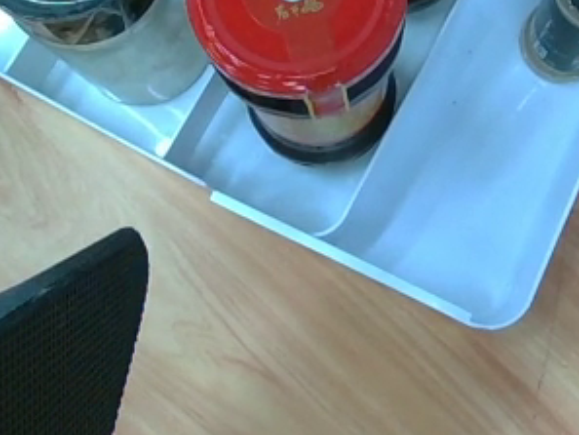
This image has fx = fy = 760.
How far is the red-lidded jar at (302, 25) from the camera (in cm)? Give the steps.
Real size ≈ 6.1 cm
Endpoints: (193, 25), (402, 25)
Size in pixels = 402 − 193 = 209 px
Depth = focal length × real size ÷ size in pixels = 760 × 6.1 ÷ 209 = 22.2 cm
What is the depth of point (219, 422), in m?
0.332
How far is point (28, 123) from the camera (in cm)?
35.7
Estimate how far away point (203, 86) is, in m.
0.353
